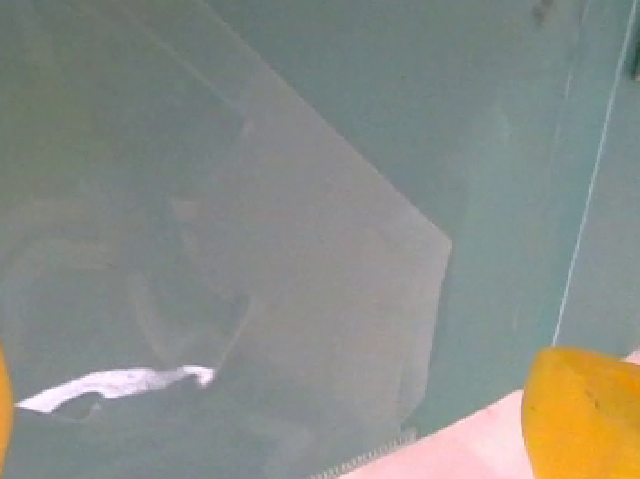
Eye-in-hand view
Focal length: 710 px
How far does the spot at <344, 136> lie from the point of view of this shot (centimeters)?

roughly 15.4 cm

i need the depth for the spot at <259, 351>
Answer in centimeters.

roughly 16.1 cm

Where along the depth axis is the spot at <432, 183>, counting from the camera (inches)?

roughly 7.1 in

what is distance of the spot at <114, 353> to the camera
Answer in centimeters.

roughly 13.6 cm

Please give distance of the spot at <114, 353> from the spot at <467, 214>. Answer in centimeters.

roughly 10.2 cm

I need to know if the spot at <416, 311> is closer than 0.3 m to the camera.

yes

